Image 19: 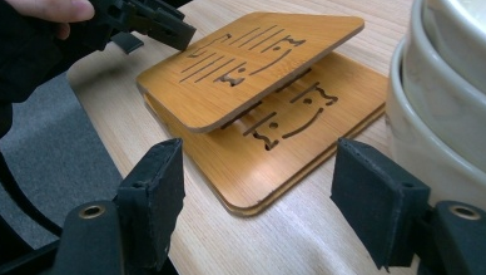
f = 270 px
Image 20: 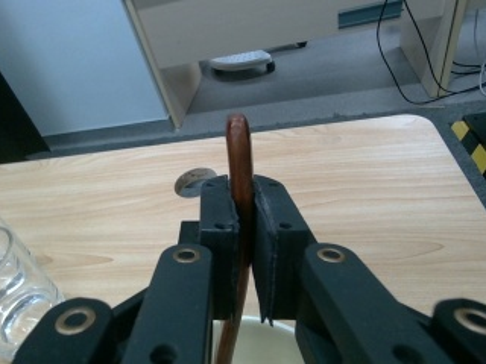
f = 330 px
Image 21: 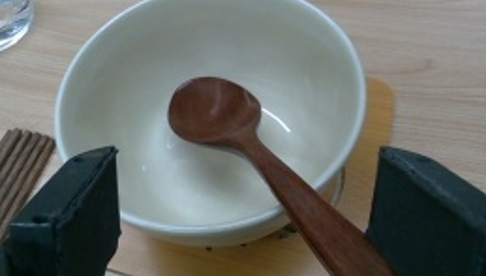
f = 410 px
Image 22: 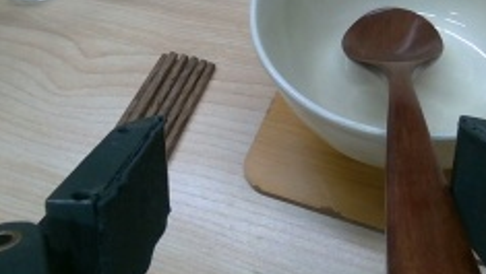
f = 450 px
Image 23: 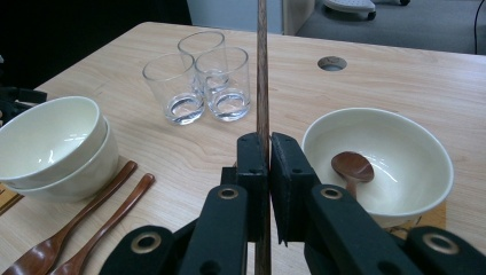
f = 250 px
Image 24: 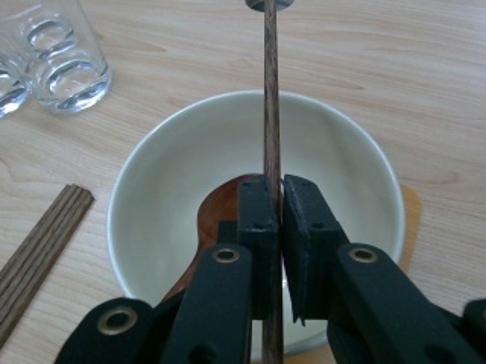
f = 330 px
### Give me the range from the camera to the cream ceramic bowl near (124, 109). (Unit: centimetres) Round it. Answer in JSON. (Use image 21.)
{"estimate_cm": 19}

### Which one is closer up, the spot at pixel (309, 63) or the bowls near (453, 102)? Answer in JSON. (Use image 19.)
{"estimate": "bowls near (453, 102)"}

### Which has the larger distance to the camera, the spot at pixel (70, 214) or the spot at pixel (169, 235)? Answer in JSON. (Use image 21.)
{"estimate": "spot at pixel (169, 235)"}

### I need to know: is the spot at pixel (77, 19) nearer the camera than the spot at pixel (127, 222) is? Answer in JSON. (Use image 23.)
{"estimate": false}

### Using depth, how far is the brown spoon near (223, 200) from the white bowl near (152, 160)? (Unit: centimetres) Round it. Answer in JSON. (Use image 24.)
{"estimate_cm": 4}

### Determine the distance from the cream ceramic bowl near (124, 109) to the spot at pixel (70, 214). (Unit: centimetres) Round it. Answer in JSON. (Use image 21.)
{"estimate_cm": 13}

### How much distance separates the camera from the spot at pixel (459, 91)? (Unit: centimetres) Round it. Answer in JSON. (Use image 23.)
{"estimate_cm": 35}

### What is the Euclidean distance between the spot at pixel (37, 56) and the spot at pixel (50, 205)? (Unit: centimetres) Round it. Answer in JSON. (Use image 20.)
{"estimate_cm": 140}

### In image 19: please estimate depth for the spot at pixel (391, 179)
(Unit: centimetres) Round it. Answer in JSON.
{"estimate_cm": 7}

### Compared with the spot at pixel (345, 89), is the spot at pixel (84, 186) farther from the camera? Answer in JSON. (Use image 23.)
{"estimate": false}

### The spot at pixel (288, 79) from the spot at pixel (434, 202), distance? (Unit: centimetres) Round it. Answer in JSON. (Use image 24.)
{"estimate_cm": 14}

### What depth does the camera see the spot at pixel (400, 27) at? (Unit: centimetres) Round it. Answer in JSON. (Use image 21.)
{"estimate_cm": 26}

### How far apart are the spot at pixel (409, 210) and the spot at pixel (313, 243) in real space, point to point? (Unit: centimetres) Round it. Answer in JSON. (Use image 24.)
{"estimate_cm": 15}

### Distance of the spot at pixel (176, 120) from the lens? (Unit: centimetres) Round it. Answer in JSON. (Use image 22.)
{"estimate_cm": 23}

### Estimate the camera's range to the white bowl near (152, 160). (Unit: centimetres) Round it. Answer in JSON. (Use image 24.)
{"estimate_cm": 16}

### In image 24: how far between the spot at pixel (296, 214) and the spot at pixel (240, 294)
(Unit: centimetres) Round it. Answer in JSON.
{"estimate_cm": 3}

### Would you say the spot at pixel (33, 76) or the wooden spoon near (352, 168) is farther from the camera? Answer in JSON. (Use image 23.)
{"estimate": "spot at pixel (33, 76)"}

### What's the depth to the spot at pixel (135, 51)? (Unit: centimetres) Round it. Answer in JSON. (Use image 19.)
{"estimate_cm": 28}

